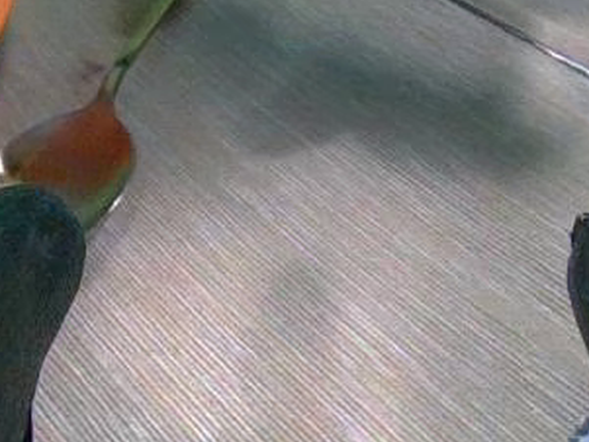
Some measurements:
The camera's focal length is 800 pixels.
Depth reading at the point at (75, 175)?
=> approximately 0.235 m
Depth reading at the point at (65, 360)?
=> approximately 0.204 m
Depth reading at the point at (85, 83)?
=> approximately 0.260 m
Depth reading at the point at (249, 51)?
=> approximately 0.267 m
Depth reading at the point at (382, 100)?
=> approximately 0.253 m
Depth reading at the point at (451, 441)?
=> approximately 0.191 m
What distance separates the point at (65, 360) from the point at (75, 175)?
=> approximately 0.059 m
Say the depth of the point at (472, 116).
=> approximately 0.248 m
